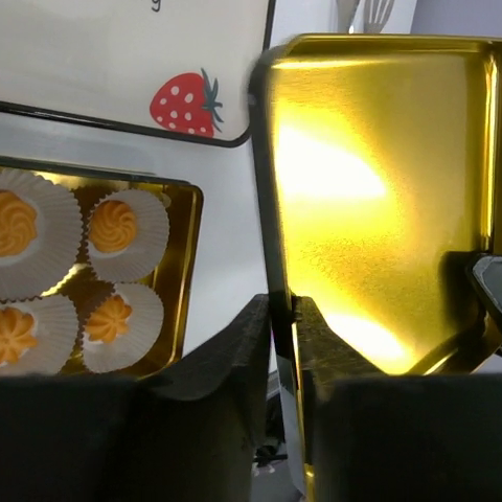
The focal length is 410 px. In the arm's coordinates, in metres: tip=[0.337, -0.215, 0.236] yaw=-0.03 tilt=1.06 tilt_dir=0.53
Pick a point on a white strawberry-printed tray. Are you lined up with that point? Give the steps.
White strawberry-printed tray: pixel (145, 67)
Going straight down, the gripper lands at: (13, 211)
Error right in the picture ≈ 0.121 m
Error up in the picture ≈ 0.086 m
Picture right, in the arm's axes = (cos(yaw), sin(yaw)) = (cos(-0.03), sin(-0.03)) = (1.000, -0.030)
Picture up, in the arm's axes = (-sin(yaw), cos(yaw)) = (0.030, 1.000)
Move = error right × picture right + error up × picture up = 0.121 × (1.000, -0.030) + 0.086 × (0.030, 1.000) = (0.124, 0.082) m
New position = tip + move = (0.337, -0.215) + (0.124, 0.082) = (0.461, -0.133) m
Length of the move = √(0.124² + 0.082²) = 0.149 m
Lined up (within 0.02 m)? 0.149 ≥ 0.02, so no
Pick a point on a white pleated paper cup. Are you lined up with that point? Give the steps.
White pleated paper cup: pixel (22, 276)
Going straight down, the gripper lands at: (13, 211)
Error right in the picture ≈ -0.008 m, after correcting for the viewing angle (in raw pixels, the point is right of the landing spot)
Error up in the picture ≈ -0.042 m
Picture right, in the arm's axes = (cos(yaw), sin(yaw)) = (cos(-0.03), sin(-0.03)) = (1.000, -0.030)
Picture up, in the arm's axes = (-sin(yaw), cos(yaw)) = (0.030, 1.000)
Move = error right × picture right + error up × picture up = -0.008 × (1.000, -0.030) + (-0.042) × (0.030, 1.000) = (-0.009, -0.042) m
New position = tip + move = (0.337, -0.215) + (-0.009, -0.042) = (0.328, -0.257) m
Length of the move = √((-0.009)² + (-0.042)²) = 0.043 m
Lined up (within 0.02 m)? 0.043 ≥ 0.02, so no
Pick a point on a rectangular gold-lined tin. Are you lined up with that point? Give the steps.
Rectangular gold-lined tin: pixel (168, 279)
Going straight down, the gripper lands at: (13, 211)
Error right in the picture ≈ 0.097 m
Error up in the picture ≈ -0.084 m
Picture right, in the arm's axes = (cos(yaw), sin(yaw)) = (cos(-0.03), sin(-0.03)) = (1.000, -0.030)
Picture up, in the arm's axes = (-sin(yaw), cos(yaw)) = (0.030, 1.000)
Move = error right × picture right + error up × picture up = 0.097 × (1.000, -0.030) + (-0.084) × (0.030, 1.000) = (0.094, -0.087) m
New position = tip + move = (0.337, -0.215) + (0.094, -0.087) = (0.431, -0.302) m
Length of the move = √(0.094² + (-0.087)²) = 0.128 m
Lined up (within 0.02 m)? 0.128 ≥ 0.02, so no
